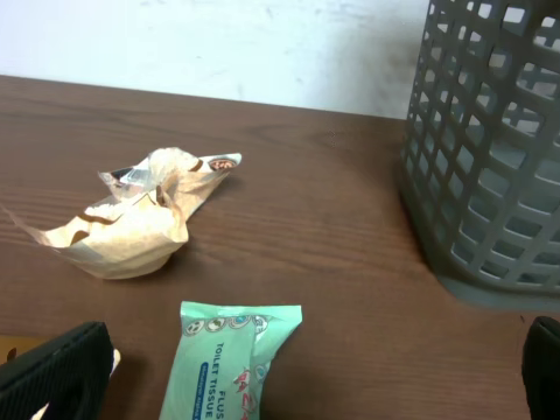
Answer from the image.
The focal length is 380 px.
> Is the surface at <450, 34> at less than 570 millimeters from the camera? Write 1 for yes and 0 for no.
1
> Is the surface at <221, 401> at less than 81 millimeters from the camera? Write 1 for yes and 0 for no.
0
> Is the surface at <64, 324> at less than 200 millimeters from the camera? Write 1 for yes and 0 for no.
0
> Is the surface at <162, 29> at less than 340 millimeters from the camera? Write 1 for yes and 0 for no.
0
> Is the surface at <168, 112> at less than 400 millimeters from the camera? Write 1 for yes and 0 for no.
0
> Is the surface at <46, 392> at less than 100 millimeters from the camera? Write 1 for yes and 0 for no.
1
